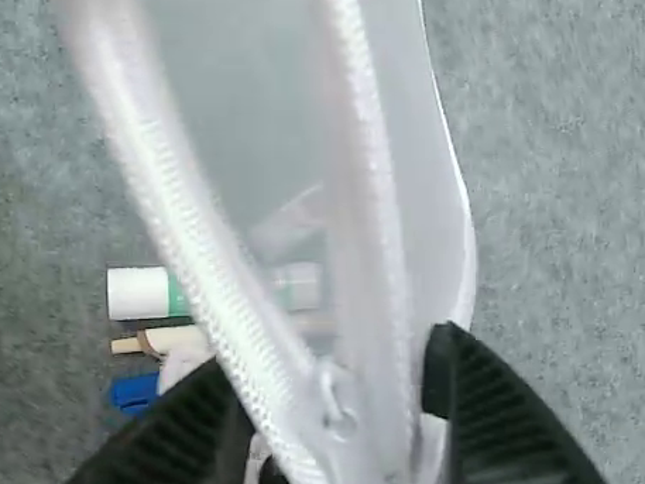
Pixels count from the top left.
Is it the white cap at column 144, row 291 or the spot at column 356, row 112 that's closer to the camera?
spot at column 356, row 112
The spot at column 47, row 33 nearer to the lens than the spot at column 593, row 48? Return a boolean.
True
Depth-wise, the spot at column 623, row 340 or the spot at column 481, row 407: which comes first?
spot at column 481, row 407
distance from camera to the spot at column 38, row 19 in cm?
23.8
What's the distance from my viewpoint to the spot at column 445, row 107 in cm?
28.9
